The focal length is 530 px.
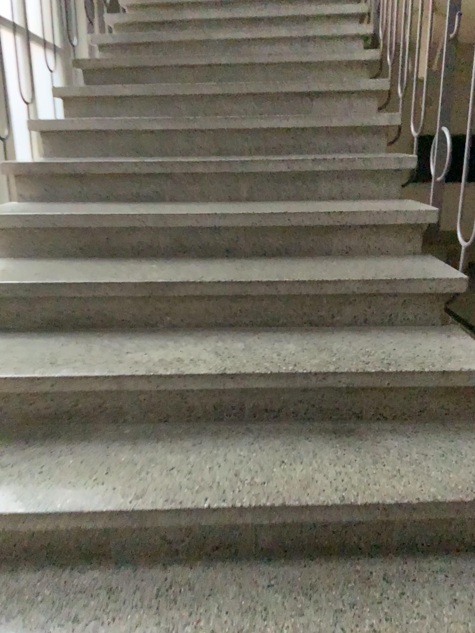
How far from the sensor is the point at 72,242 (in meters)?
1.87

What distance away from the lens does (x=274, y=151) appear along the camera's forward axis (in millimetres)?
2279

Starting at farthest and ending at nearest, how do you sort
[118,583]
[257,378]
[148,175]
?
[148,175], [257,378], [118,583]

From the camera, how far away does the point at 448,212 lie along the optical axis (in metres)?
1.81

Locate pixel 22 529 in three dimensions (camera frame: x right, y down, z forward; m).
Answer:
(-0.45, 0.46, 1.11)

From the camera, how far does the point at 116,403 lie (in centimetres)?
138

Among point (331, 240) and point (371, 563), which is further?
point (331, 240)

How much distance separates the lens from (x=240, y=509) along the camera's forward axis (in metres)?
1.09

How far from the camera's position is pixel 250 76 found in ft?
8.70

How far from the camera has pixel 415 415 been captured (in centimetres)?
138

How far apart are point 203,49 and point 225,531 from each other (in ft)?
8.40

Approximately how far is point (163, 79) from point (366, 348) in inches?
76.1

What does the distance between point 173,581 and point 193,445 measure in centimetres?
30

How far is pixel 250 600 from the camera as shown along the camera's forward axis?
1.03 m

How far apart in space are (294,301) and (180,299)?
13.5 inches

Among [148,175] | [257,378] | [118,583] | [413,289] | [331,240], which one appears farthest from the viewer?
[148,175]

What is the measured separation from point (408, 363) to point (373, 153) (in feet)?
3.48

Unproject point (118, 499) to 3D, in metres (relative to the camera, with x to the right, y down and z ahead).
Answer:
(-0.24, 0.39, 1.09)

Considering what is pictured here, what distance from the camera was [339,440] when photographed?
1296 millimetres

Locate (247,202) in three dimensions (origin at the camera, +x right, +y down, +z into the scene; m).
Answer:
(0.04, -0.39, 1.93)

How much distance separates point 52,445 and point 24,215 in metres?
0.94

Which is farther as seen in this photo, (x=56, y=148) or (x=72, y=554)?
(x=56, y=148)

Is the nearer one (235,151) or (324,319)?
(324,319)
